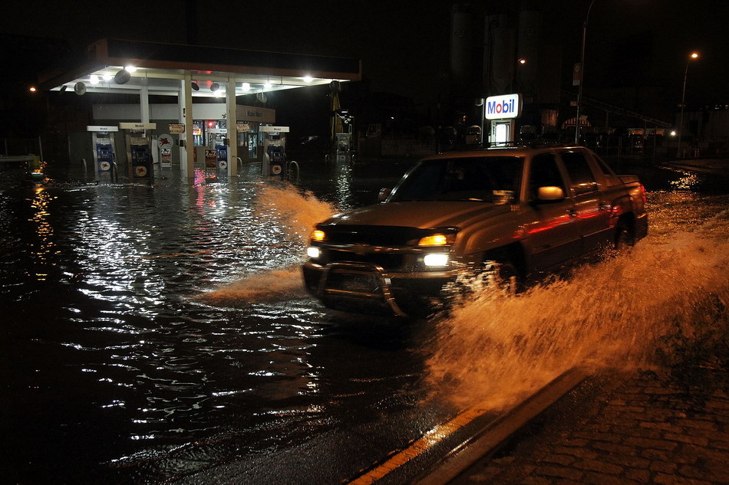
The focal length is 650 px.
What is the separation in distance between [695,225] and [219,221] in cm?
1006

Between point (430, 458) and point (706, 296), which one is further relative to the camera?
point (706, 296)

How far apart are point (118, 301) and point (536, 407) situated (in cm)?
513

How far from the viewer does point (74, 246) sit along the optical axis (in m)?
11.2

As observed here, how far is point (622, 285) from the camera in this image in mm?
7234

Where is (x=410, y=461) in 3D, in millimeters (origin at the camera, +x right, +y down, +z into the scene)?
(258, 1217, 3619)

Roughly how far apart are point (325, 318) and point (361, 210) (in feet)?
3.88

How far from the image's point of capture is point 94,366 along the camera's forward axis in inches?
210

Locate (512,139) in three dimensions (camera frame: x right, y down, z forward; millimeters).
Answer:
(4676, -3262, 20547)

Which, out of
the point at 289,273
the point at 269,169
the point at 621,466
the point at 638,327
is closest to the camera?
the point at 621,466

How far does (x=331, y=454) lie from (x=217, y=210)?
13.3m

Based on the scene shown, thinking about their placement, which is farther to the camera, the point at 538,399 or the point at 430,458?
the point at 538,399

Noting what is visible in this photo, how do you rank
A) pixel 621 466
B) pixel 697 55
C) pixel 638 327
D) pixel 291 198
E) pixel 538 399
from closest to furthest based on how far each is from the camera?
pixel 621 466
pixel 538 399
pixel 638 327
pixel 291 198
pixel 697 55

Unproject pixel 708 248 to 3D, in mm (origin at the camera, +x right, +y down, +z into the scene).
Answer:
(5575, 99, 10570)

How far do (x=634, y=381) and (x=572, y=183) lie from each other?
11.0ft

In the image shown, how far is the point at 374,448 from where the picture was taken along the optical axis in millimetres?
3814

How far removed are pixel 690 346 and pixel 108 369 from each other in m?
4.81

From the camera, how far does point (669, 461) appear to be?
348cm

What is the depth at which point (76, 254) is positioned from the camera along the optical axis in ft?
34.1

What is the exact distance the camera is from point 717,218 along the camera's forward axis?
48.2ft

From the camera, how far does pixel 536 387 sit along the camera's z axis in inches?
184

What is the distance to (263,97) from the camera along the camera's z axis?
118 ft

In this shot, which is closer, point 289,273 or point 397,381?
point 397,381
